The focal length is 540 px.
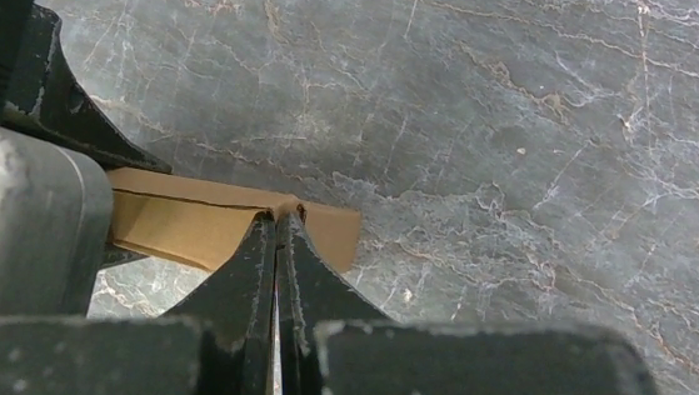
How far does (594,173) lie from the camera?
8.57 inches

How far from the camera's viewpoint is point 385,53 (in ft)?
0.77

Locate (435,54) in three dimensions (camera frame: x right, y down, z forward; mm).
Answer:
(36, -61, 230)

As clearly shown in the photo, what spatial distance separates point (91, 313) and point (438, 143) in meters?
0.19

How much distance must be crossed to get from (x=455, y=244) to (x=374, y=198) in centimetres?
3.8

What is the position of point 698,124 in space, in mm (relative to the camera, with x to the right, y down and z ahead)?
(126, -27, 211)

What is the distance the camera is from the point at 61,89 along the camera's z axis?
12.4cm

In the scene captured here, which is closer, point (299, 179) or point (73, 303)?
point (73, 303)

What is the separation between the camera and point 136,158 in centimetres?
17.6

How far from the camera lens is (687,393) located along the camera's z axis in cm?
21.1

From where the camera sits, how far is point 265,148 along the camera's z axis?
0.25 metres

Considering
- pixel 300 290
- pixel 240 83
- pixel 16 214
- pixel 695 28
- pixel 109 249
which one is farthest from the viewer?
pixel 240 83

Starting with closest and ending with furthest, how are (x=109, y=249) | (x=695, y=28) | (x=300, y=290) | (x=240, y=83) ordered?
(x=300, y=290) < (x=109, y=249) < (x=695, y=28) < (x=240, y=83)

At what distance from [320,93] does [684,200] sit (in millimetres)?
145

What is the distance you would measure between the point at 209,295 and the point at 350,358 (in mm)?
59

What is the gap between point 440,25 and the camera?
0.756ft

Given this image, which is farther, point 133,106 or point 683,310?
point 133,106

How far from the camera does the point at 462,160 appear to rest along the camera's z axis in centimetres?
22.8

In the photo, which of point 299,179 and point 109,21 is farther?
point 109,21

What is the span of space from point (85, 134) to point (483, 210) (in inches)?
6.02

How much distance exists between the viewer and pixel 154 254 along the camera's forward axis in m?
0.17

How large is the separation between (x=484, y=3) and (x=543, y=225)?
0.306 feet

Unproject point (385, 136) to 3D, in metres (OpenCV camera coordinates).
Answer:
(0.015, -0.026, 0.235)
